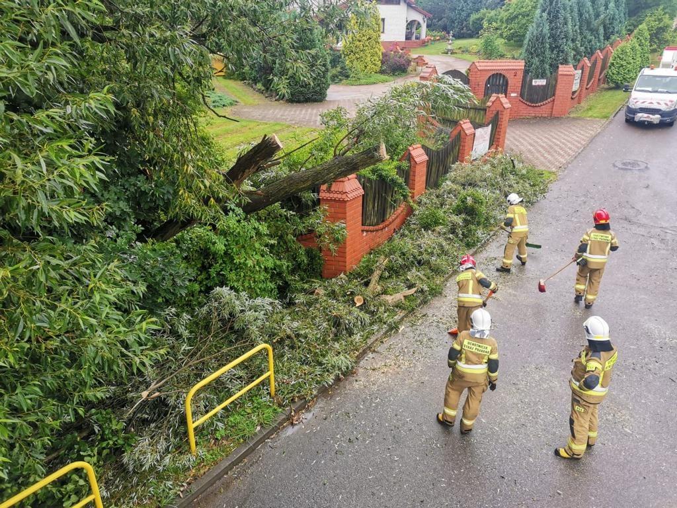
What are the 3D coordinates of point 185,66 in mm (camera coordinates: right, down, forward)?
(-1545, -1892, 4812)

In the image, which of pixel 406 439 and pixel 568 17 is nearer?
pixel 406 439

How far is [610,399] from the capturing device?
5.72 meters

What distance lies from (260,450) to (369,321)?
262cm

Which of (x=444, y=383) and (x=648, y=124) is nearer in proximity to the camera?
(x=444, y=383)

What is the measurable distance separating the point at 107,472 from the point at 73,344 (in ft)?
6.44

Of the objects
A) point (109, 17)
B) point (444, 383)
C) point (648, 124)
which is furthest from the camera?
point (648, 124)

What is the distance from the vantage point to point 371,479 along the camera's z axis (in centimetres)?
475

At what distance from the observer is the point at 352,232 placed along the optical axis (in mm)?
8195

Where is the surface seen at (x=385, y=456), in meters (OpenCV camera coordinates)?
(0.50, 2.12, 5.01)

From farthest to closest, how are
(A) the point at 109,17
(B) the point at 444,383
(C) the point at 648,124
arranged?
(C) the point at 648,124 > (B) the point at 444,383 > (A) the point at 109,17

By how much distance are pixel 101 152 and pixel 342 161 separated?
2.95 m

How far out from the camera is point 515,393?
19.2 ft

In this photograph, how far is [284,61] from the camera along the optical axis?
6.07 meters

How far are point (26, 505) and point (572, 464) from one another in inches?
199

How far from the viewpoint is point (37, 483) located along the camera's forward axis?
3.42 m

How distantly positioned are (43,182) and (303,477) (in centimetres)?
362

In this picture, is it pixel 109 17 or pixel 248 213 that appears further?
pixel 248 213

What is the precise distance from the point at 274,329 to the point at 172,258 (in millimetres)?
1598

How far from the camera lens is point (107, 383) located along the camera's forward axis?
17.4 ft

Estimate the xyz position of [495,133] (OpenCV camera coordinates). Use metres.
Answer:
(4.91, -3.76, 14.92)

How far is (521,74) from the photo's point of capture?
19.6 metres

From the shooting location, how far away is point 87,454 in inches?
176
